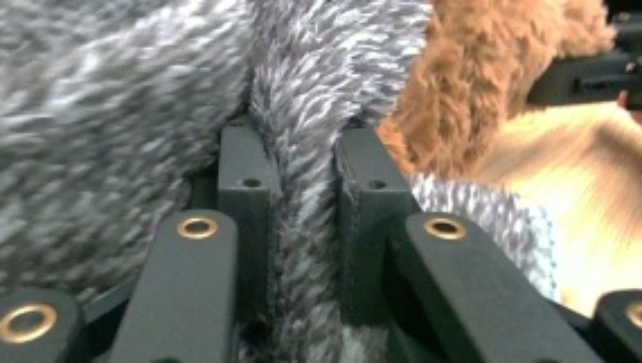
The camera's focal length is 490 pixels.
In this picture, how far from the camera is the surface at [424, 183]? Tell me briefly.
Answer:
About 11.1 centimetres from the camera.
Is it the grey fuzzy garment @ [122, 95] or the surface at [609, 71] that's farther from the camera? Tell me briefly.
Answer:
That's the surface at [609, 71].
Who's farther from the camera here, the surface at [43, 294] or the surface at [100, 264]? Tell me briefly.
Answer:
The farther one is the surface at [100, 264].
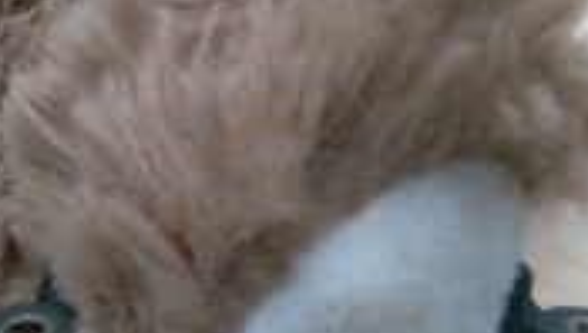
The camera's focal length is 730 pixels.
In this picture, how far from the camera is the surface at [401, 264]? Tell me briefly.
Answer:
About 7.0 centimetres from the camera.
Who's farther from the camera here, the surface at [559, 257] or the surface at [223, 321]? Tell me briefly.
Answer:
The farther one is the surface at [559, 257].
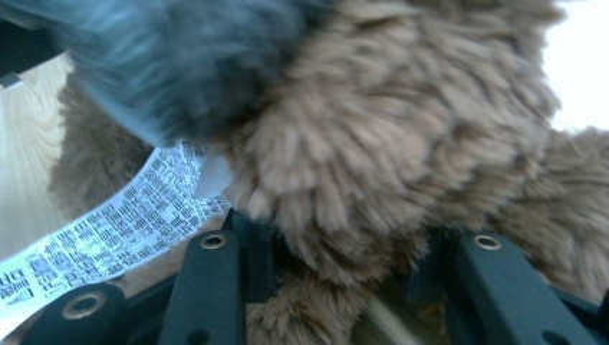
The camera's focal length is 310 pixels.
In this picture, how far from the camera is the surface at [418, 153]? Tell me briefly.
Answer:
About 6.7 centimetres from the camera.
